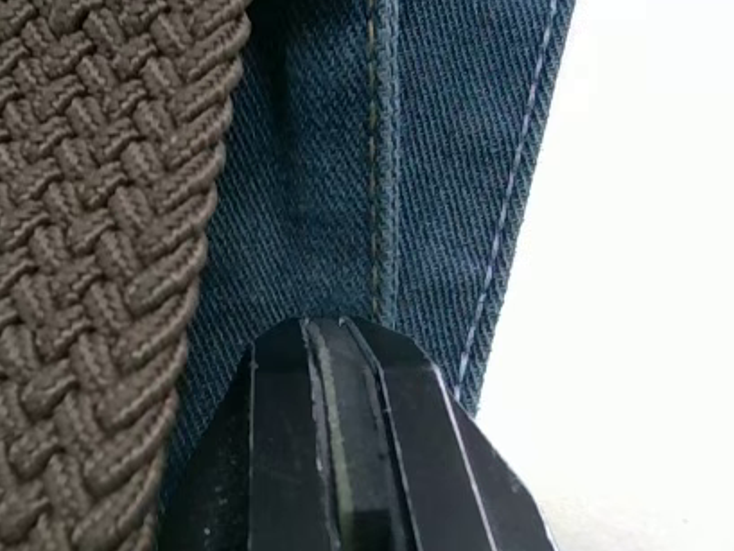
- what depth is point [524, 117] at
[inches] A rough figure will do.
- Estimated at 4 in.
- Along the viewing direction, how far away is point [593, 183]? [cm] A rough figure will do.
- Its depth is about 10 cm.
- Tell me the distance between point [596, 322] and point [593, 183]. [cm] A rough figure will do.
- Just about 2 cm.
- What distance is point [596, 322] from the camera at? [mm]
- 100 mm.
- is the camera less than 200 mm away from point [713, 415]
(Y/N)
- Y
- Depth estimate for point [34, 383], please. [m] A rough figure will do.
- The depth is 0.06 m.
